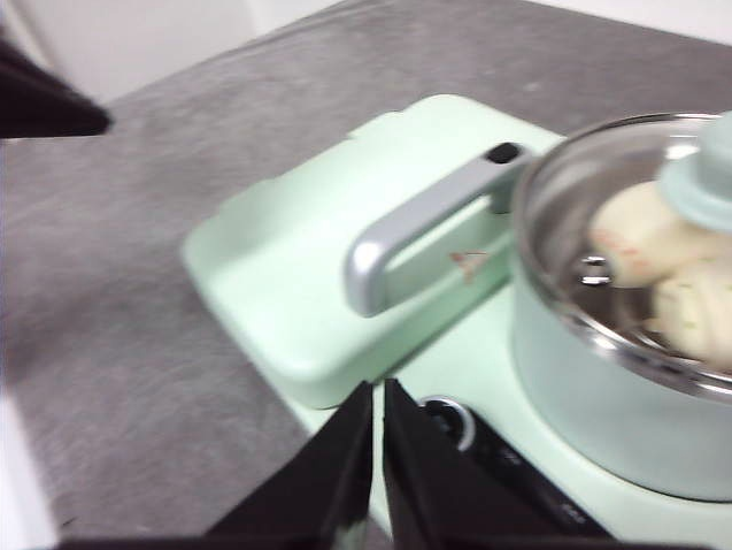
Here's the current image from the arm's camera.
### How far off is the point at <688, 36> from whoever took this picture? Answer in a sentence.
The range from the camera to the point at <688, 36> is 60.4 cm.

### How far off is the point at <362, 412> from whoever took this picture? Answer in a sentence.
The range from the camera to the point at <362, 412> is 10.3 cm.

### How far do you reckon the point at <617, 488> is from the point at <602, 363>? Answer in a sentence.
A string stretched from the point at <617, 488> to the point at <602, 363> would measure 7.5 cm.

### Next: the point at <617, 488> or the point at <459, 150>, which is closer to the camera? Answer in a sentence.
The nearer to the camera, of the point at <617, 488> and the point at <459, 150>, is the point at <617, 488>.

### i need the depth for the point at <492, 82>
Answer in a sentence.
Relative to the camera, the point at <492, 82> sits at a depth of 60.2 cm.

